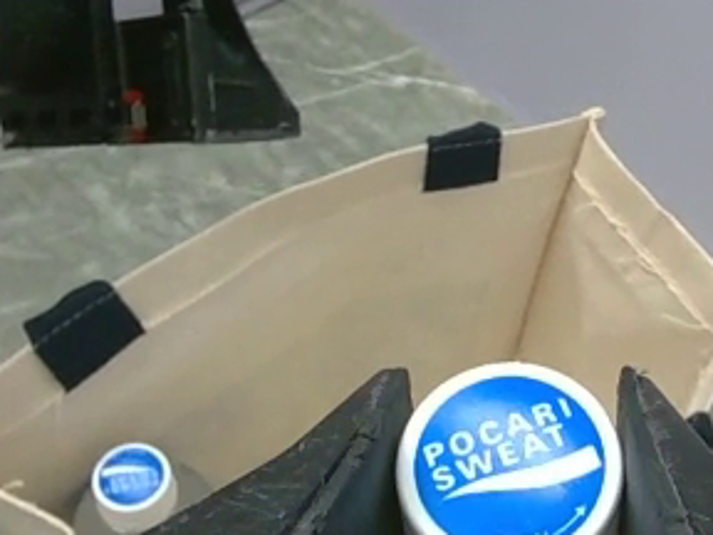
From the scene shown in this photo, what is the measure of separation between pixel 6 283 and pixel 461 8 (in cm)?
41.0

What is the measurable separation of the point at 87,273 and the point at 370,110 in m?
0.260

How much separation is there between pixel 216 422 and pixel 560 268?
19.8 centimetres

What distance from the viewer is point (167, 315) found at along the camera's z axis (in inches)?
16.64

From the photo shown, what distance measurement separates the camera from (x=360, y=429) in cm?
11.8

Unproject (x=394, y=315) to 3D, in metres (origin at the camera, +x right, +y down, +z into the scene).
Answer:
(0.022, 0.026, 0.538)

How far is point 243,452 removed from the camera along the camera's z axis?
0.547m

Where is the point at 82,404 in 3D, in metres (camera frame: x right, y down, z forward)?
(-0.105, 0.054, 0.410)

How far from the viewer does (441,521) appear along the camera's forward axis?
119mm

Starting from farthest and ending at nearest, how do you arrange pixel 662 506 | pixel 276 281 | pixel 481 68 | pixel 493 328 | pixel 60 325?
1. pixel 481 68
2. pixel 493 328
3. pixel 276 281
4. pixel 60 325
5. pixel 662 506

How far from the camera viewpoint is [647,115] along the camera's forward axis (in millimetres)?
724

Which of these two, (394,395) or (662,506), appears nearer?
(662,506)

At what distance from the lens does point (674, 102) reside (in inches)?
27.50

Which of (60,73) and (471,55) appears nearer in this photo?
(60,73)

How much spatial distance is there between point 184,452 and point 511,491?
1.307 ft

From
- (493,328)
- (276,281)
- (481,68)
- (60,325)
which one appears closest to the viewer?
(60,325)

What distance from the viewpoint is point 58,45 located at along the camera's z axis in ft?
1.324

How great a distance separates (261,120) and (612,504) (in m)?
0.350

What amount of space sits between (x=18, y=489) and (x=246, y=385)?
122 millimetres

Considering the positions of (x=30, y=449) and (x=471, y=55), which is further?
(x=471, y=55)

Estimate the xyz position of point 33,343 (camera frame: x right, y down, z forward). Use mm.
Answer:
(-116, 28, 385)

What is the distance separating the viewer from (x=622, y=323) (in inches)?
19.24

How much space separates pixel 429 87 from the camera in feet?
2.773
